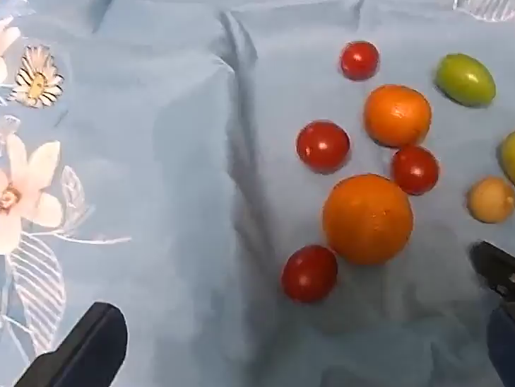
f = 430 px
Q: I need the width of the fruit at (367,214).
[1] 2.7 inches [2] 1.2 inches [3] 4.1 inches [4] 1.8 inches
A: [4] 1.8 inches
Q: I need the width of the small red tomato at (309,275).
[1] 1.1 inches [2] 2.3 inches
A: [1] 1.1 inches
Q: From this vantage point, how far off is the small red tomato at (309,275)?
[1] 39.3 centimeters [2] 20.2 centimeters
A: [2] 20.2 centimeters
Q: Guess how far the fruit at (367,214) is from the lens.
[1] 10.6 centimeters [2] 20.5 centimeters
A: [2] 20.5 centimeters
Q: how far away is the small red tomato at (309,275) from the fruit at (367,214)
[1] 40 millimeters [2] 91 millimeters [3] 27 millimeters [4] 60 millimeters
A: [1] 40 millimeters
